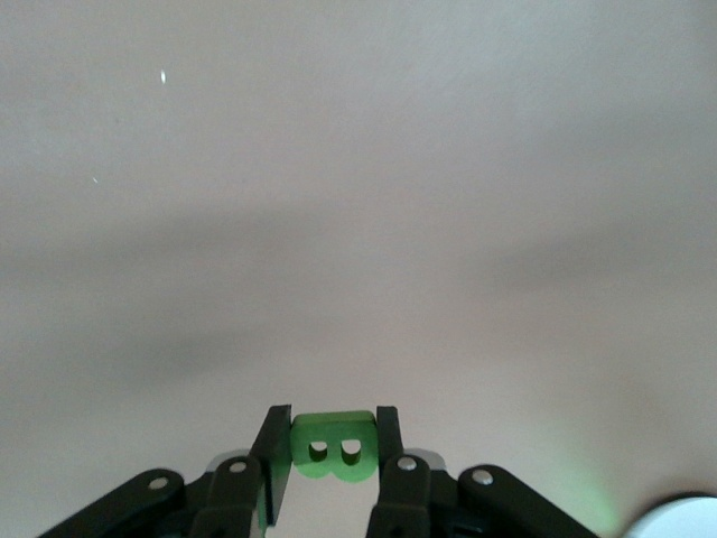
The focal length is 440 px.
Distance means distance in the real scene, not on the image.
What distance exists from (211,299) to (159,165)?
0.114m

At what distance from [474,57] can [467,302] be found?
194 mm

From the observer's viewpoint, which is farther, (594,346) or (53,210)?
(594,346)

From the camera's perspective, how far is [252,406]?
0.400m

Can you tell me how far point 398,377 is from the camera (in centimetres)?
39.8

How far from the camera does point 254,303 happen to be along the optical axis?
1.204ft

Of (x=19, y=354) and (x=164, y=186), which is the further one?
(x=19, y=354)

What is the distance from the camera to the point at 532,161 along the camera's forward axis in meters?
0.342

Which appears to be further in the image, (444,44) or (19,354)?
(19,354)

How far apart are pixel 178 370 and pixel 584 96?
40.4 cm

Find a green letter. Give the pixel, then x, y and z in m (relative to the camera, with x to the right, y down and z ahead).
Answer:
(333,446), at (-0.010, 0.061, 0.151)

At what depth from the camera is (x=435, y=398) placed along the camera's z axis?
408mm

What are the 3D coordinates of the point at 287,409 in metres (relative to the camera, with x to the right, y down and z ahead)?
(-0.026, 0.050, 0.155)

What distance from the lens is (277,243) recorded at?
352 mm

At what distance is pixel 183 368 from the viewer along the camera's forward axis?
38.4 cm

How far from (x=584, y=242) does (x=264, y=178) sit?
0.885 ft

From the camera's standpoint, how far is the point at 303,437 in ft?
0.501

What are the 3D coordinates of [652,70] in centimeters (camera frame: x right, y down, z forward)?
(22.1, -15.2, 32.5)
